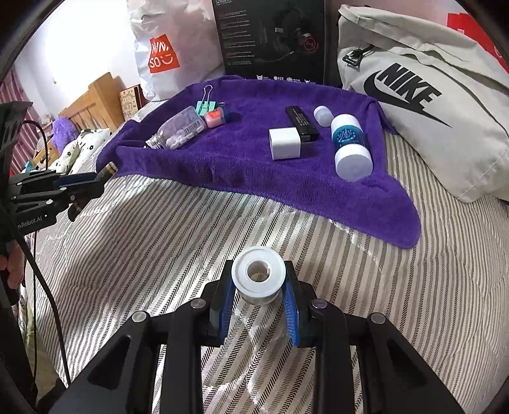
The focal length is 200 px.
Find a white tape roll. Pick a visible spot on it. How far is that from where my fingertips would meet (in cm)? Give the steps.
Where the fingertips would meet: pixel (260, 270), depth ≈ 12.9 cm
White tape roll: pixel (258, 270), depth ≈ 10.6 cm
Ahead = object depth - fingertip depth = 10.6 - 12.9 = -2.3 cm
Right of the fingertips ≈ -0.1 cm
Down from the fingertips ≈ -0.6 cm
Straight-line distance = sqrt(ahead^2 + right^2 + down^2) = sqrt((-2.3)^2 + (-0.1)^2 + (-0.6)^2) = 2.4 cm
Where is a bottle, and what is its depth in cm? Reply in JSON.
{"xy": [352, 158], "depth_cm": 14.9}
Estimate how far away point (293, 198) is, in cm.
15.6
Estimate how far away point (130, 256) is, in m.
0.158
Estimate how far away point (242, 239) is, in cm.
15.8
